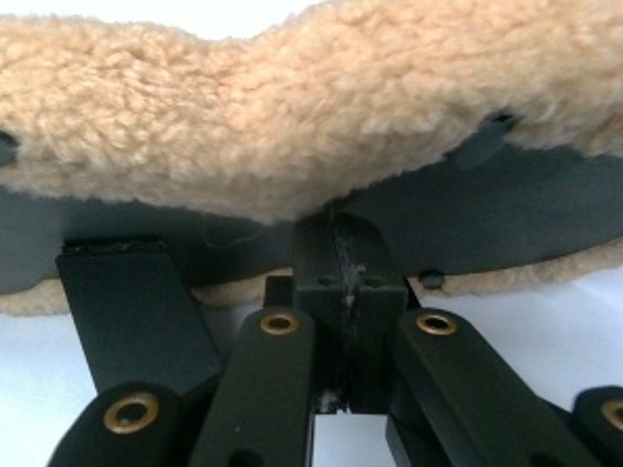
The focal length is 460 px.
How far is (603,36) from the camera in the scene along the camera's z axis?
7.7 cm

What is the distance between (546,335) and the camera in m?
0.160

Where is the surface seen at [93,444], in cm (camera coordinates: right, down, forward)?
(-2.6, 2.5, 5.2)

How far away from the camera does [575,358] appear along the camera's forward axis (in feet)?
0.509

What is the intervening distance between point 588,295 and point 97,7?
37.7 cm

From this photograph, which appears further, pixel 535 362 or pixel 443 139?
pixel 535 362

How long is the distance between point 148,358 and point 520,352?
12.1 cm

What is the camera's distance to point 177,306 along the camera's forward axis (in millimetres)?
127

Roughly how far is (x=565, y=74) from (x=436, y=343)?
0.048 meters

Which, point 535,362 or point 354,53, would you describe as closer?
point 354,53

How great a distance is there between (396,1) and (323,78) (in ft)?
0.055

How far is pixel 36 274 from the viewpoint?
0.158 m

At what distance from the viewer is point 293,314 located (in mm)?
77

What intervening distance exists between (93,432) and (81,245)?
0.283 ft

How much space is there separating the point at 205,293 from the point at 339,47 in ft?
0.414

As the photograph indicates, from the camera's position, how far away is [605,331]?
0.522 feet

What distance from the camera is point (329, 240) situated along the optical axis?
93 millimetres

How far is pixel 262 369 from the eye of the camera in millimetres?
63

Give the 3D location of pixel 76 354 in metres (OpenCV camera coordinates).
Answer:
(-0.092, 0.048, 0.173)

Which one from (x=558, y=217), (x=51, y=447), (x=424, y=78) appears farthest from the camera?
(x=51, y=447)

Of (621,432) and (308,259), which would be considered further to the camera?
(308,259)

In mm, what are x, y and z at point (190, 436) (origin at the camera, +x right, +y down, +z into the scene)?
(-17, 28, 61)

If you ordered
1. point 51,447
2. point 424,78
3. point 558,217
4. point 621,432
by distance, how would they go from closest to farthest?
point 621,432 < point 424,78 < point 558,217 < point 51,447
